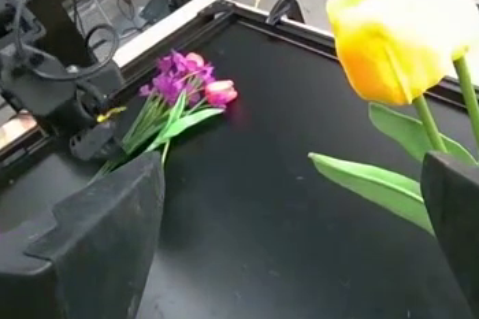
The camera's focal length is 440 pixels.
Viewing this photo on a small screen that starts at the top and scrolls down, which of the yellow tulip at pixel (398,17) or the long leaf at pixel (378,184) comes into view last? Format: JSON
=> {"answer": "the long leaf"}
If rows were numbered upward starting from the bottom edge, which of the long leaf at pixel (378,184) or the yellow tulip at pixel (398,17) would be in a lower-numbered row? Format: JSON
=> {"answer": "the long leaf"}
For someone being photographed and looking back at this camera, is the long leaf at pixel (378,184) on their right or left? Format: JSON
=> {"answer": "left"}
